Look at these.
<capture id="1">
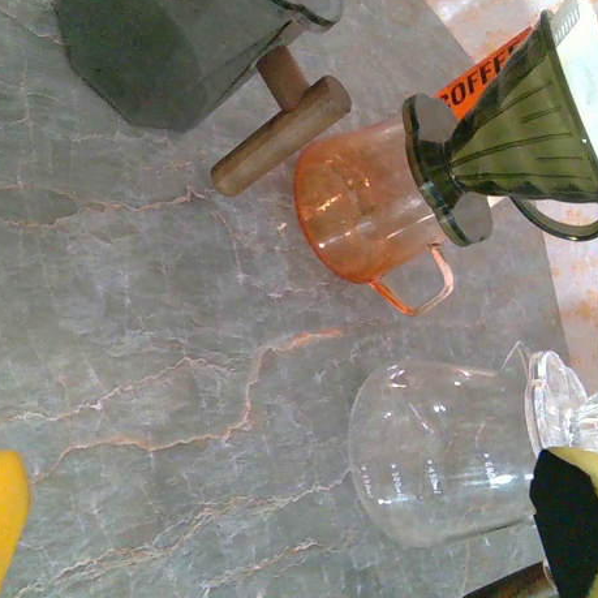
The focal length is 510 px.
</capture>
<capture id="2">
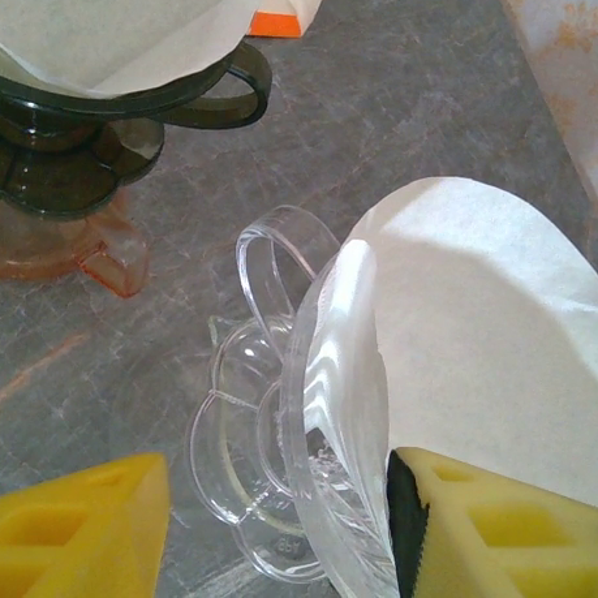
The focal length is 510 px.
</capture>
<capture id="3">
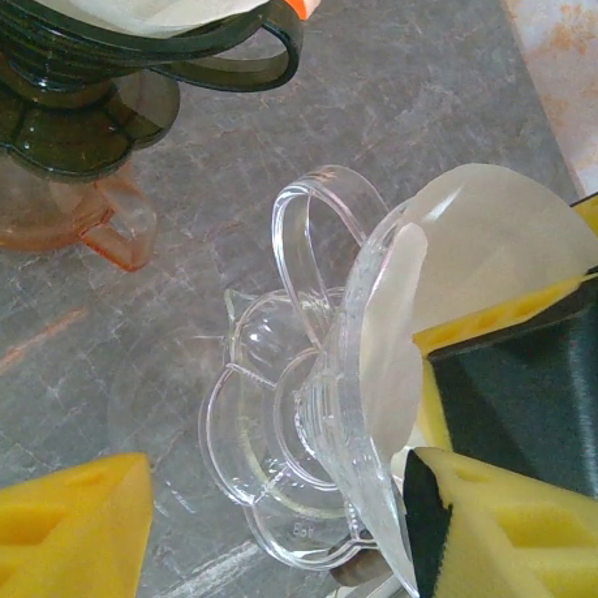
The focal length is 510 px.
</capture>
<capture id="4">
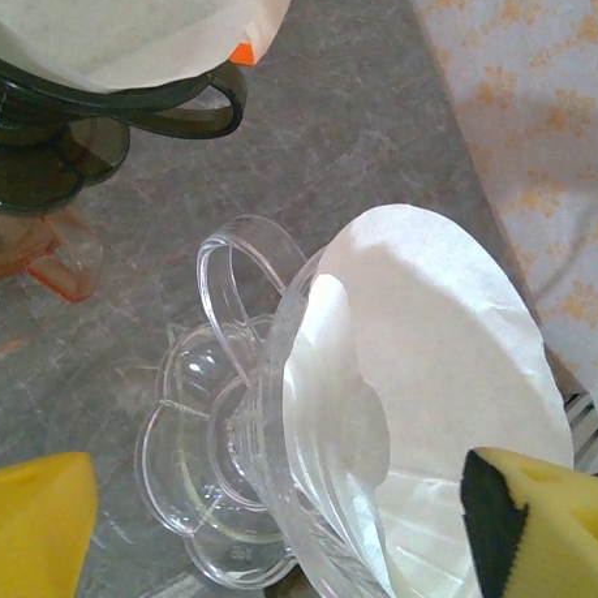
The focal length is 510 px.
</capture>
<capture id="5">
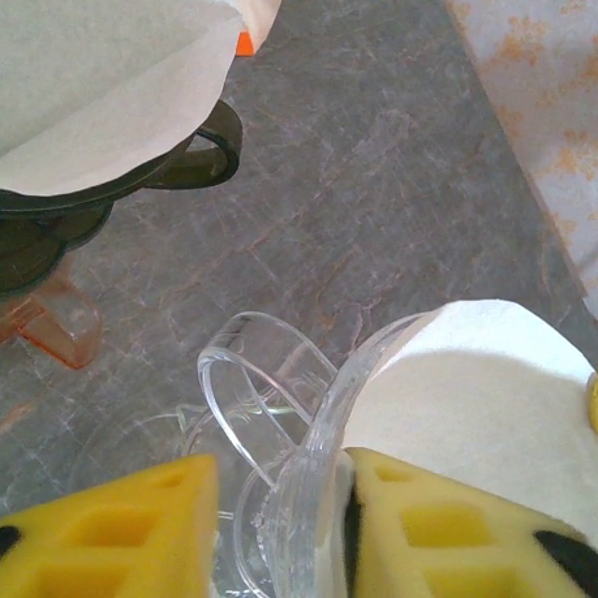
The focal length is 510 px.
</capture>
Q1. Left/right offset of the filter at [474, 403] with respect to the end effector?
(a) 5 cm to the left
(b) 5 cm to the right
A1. b

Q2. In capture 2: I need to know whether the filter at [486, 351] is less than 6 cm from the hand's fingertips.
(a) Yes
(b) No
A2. b

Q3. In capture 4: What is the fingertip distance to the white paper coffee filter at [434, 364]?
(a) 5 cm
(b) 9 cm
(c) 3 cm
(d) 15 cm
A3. b

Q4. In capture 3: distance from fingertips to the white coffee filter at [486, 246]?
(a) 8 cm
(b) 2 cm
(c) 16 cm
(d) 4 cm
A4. a

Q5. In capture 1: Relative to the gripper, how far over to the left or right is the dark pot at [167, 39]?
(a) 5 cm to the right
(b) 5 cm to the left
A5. b

